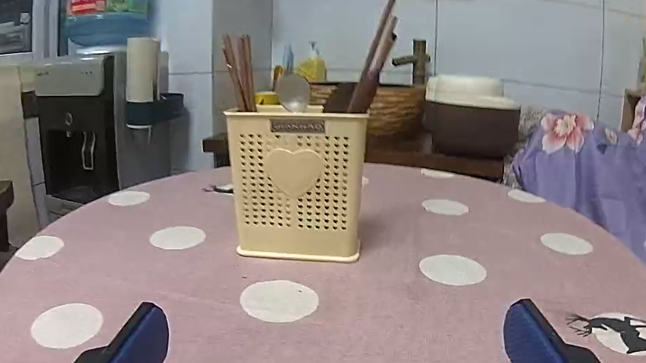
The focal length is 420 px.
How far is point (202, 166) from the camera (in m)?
1.238
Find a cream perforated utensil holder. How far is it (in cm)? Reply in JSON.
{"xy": [295, 164], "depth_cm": 41.5}
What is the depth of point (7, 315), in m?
0.290
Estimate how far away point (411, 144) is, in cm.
106.6
